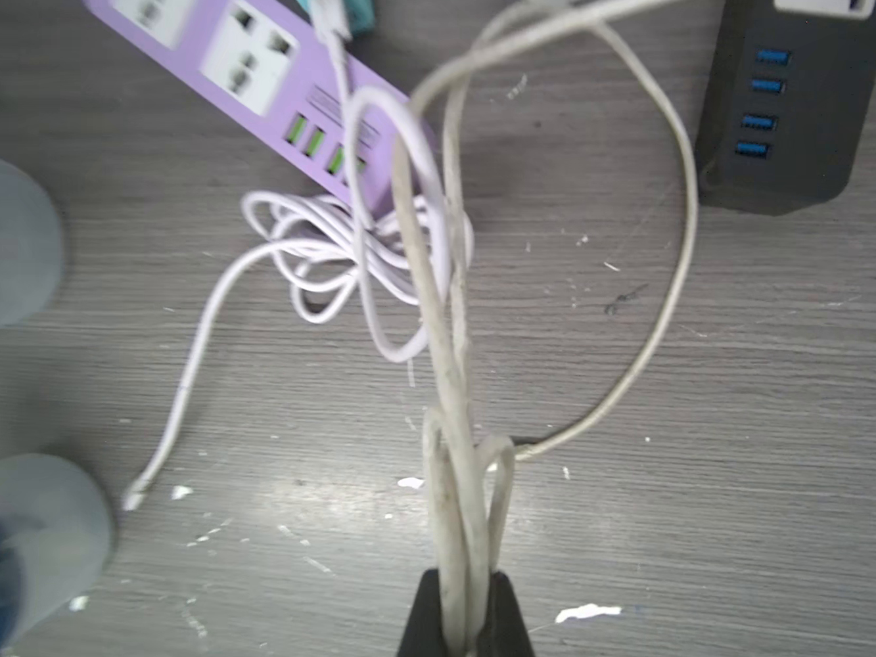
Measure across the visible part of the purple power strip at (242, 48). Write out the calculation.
Actual size ~ 4.9 cm
Opposite edges: (206, 97), (278, 2)
Apparent size = sqrt((278 - 206)**2 + (97 - 2)**2) = 119 px
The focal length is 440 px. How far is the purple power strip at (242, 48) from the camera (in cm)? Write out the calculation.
Depth = focal length * actual size / apparent size = 440 * 4.9 / 119 = 18.1 cm
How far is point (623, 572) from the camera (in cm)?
22.2
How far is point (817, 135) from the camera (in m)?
0.162
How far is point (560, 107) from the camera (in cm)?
20.1
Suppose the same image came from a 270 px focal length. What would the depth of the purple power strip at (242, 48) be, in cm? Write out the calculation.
Depth = focal length * actual size / apparent size = 270 * 4.9 / 119 = 11.1 cm
